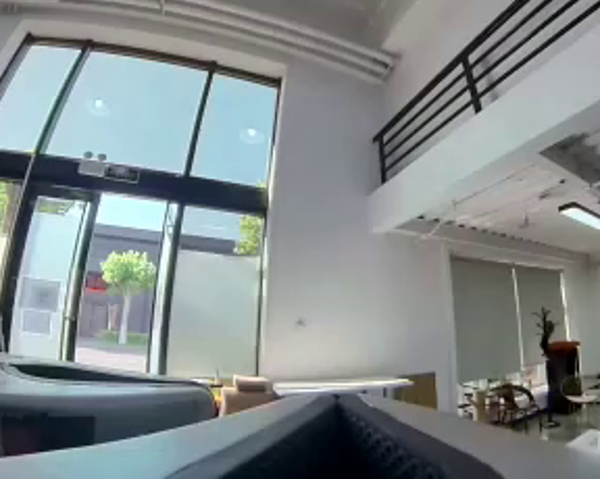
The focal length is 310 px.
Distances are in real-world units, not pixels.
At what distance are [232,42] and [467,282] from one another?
4642mm

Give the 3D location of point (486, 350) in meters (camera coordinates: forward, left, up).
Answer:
(3.963, -2.678, -1.646)

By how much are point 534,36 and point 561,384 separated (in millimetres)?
4634

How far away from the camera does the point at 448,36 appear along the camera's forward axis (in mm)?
2906

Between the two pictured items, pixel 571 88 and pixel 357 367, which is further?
pixel 357 367

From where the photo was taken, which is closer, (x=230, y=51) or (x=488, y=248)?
(x=230, y=51)

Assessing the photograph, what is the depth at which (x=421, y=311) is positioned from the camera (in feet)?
11.92

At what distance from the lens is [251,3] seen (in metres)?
3.62

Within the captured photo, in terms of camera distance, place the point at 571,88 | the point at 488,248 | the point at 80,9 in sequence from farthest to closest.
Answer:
1. the point at 488,248
2. the point at 80,9
3. the point at 571,88

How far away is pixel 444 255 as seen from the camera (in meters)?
3.98

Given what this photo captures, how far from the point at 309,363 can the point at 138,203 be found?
8.091 feet

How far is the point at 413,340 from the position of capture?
3.49 m

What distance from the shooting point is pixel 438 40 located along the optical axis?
306.7 cm

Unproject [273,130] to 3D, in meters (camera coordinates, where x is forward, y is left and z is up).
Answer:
(3.850, 0.343, 1.368)

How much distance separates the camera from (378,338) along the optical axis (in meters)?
3.37

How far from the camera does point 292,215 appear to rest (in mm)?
3471

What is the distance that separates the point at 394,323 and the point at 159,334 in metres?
2.54

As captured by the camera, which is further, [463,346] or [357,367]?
[463,346]

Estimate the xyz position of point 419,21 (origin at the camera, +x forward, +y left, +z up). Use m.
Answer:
(3.314, -1.441, 2.763)

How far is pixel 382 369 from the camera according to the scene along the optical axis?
128.93 inches

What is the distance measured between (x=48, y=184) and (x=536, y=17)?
4.83m

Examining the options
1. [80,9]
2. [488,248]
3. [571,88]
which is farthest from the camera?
[488,248]

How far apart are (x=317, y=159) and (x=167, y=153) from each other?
173.9 cm
